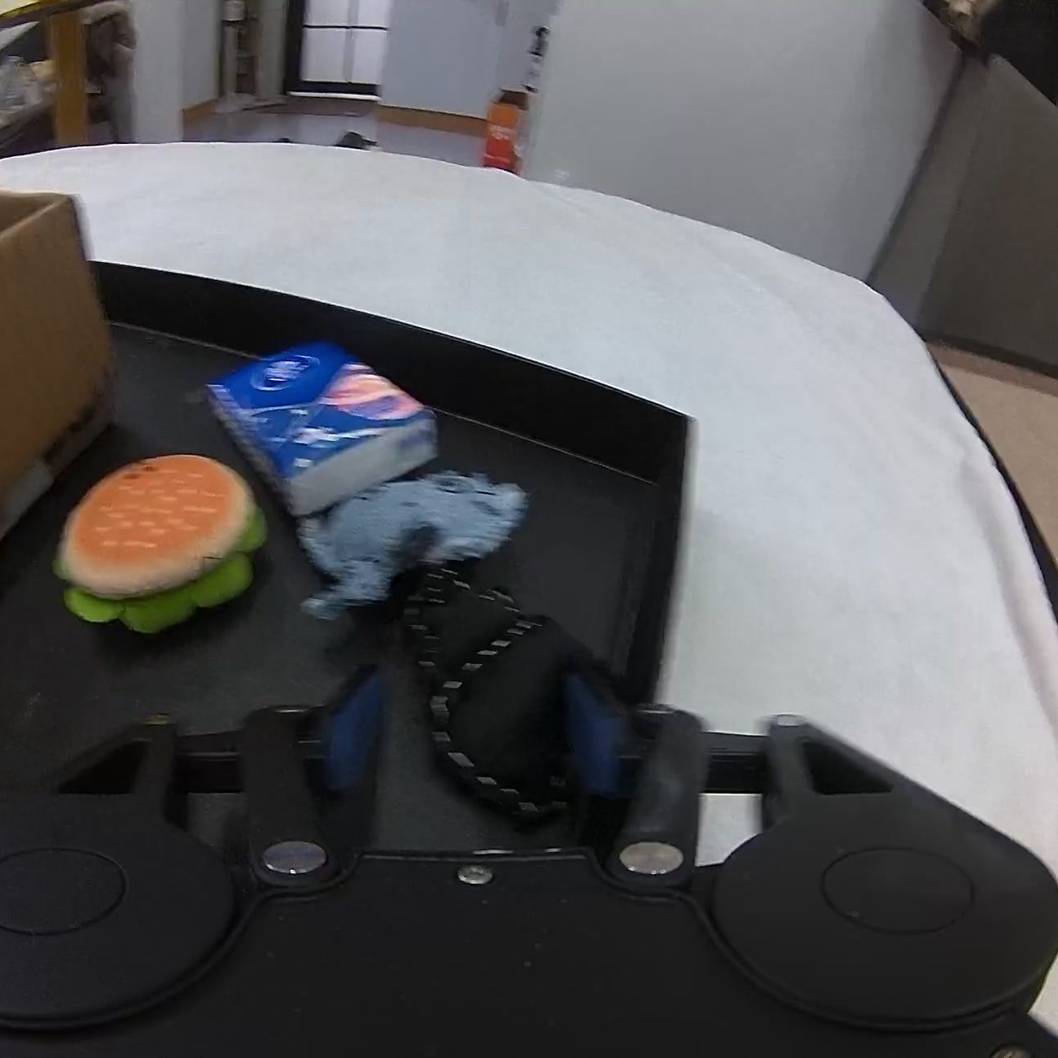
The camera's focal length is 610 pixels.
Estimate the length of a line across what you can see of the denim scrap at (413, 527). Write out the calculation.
True span ~ 6.5 cm
Edges: (319, 569), (514, 484)
Span in the image = sqrt((514 - 319)**2 + (569 - 484)**2) = 213 px
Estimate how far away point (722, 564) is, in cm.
21.8
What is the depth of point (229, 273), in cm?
32.5
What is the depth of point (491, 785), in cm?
13.1
